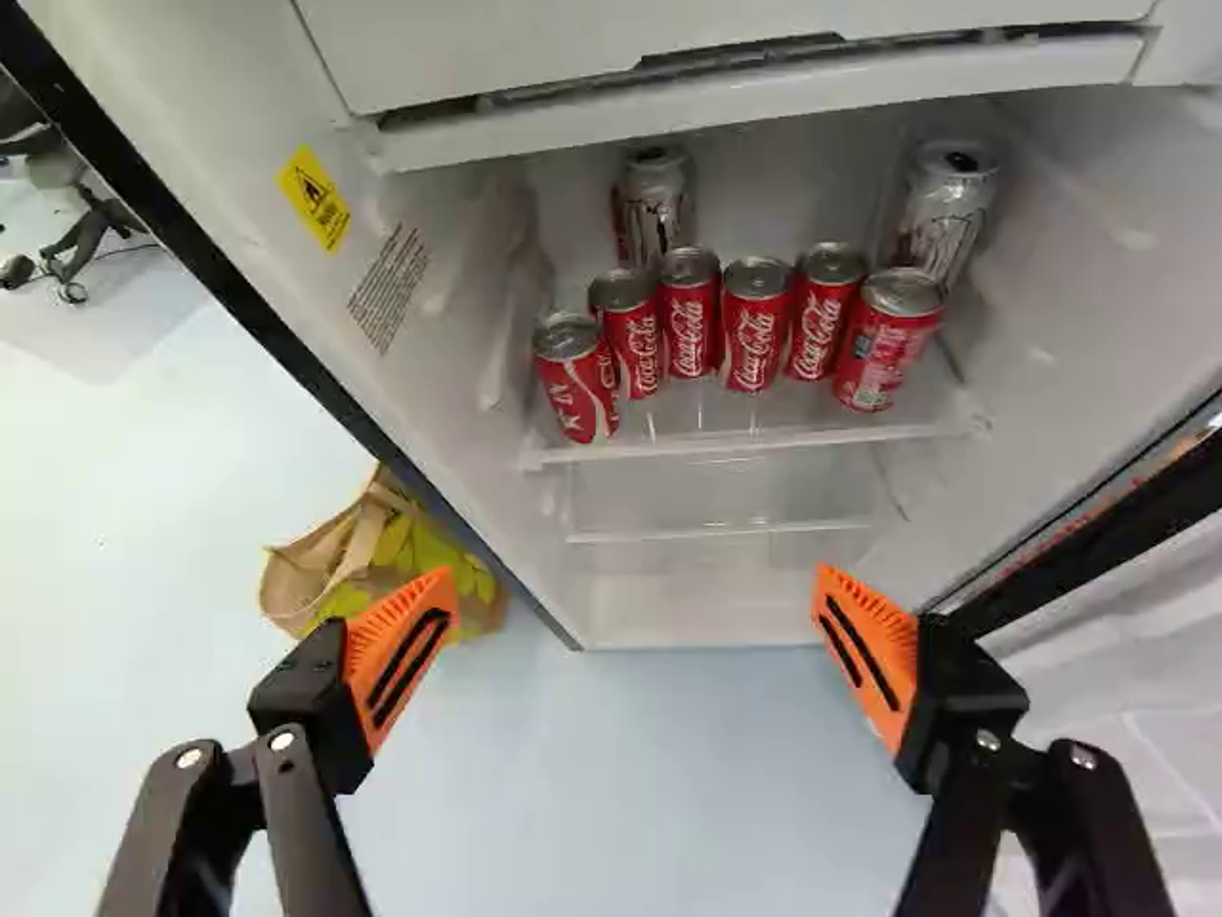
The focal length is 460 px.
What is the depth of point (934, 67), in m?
0.187
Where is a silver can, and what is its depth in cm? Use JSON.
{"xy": [951, 180], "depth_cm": 30.3}
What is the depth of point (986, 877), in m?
0.079
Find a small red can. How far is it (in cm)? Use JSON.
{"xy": [833, 266], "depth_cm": 34.6}
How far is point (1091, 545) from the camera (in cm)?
29.5
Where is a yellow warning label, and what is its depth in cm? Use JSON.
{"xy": [308, 186], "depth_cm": 18.5}
